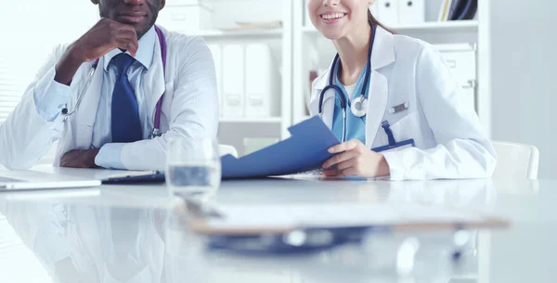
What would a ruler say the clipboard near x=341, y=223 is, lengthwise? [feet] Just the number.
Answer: 1.1
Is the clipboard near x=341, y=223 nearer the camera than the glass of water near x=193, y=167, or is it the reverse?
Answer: clipboard
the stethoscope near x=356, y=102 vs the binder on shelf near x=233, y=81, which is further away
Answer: binder on shelf
